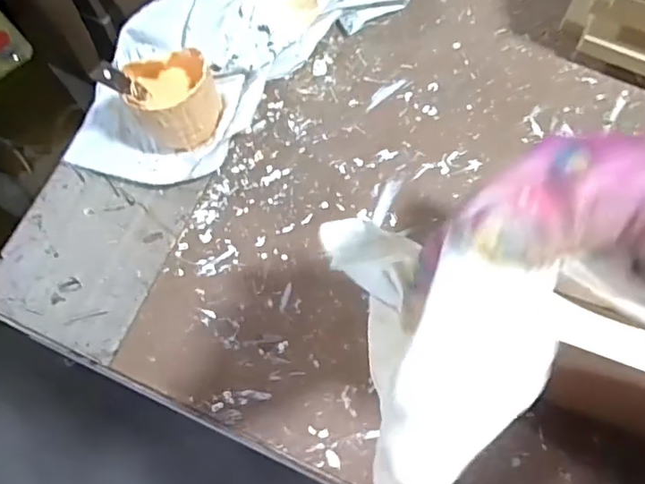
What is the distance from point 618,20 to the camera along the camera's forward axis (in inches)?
16.18

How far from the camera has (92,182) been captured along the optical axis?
422 millimetres

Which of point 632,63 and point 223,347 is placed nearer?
point 223,347

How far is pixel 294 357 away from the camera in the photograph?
1.236 feet

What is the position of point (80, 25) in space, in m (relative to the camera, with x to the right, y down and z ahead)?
(-0.513, -0.460, 1.186)

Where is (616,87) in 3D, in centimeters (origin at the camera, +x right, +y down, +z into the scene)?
(22.7, -12.0, 43.6)

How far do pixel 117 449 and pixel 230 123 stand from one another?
108.4 cm

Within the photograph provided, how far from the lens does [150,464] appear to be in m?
1.28

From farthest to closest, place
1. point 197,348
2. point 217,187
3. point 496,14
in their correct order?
point 496,14 > point 217,187 > point 197,348

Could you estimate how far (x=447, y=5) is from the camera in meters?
0.46

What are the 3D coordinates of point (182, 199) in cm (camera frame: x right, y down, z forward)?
(-10.3, -3.1, 41.4)

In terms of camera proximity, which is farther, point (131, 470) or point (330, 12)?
point (131, 470)

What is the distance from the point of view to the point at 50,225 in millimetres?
411

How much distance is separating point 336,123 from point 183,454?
108.4 centimetres

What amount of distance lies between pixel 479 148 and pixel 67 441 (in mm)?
1224

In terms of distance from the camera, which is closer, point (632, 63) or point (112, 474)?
point (632, 63)

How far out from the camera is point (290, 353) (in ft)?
1.24

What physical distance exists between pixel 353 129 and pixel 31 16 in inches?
46.97

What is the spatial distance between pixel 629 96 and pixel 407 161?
18.1 centimetres

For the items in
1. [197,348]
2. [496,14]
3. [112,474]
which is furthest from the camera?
[112,474]

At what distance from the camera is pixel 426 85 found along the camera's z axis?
44.0cm

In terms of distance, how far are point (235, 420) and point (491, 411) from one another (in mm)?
237

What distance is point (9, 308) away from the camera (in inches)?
15.35
